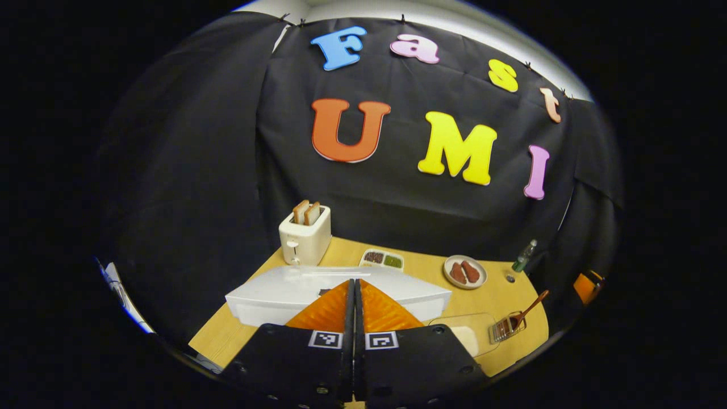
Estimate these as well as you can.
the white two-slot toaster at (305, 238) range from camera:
18.7 inches
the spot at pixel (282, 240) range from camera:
19.6 inches
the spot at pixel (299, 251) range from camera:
19.5 inches
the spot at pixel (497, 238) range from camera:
27.3 inches
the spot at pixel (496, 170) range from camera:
23.8 inches
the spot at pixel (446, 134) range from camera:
23.4 inches
